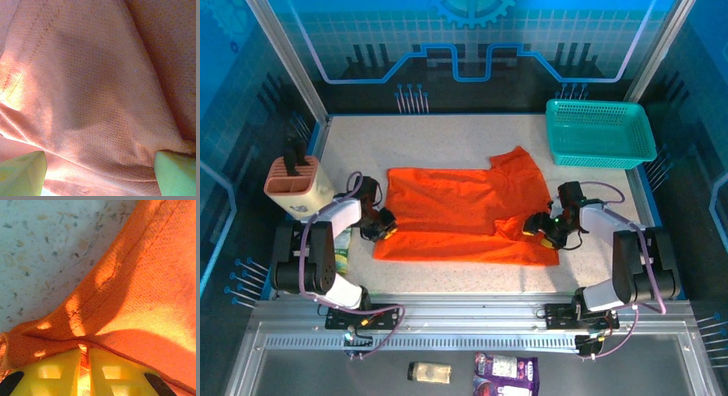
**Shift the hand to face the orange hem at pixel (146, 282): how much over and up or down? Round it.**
Right by 0.03 metres / up by 0.04 metres.

